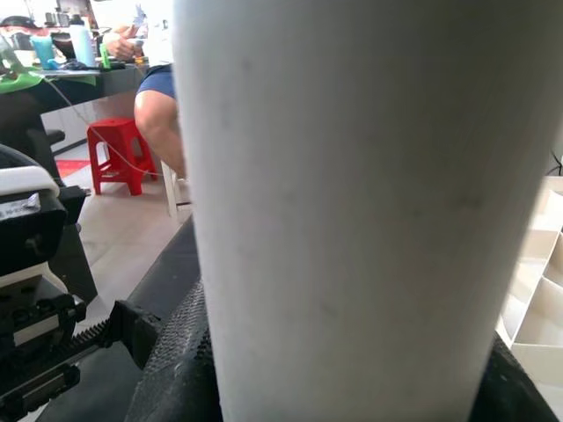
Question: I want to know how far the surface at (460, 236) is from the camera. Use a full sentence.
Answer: The z-distance from the camera to the surface at (460, 236) is 1.9 inches.

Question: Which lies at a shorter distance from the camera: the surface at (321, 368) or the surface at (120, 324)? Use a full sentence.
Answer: In the comparison between the surface at (321, 368) and the surface at (120, 324), the closer to the camera is the surface at (321, 368).

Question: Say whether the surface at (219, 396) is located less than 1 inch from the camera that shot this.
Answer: no

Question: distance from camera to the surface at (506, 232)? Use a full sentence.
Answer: From the viewpoint of this photo, the surface at (506, 232) is 2.0 inches away.

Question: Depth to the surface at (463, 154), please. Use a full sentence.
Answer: Along the camera's viewing axis, the surface at (463, 154) is 1.7 inches out.

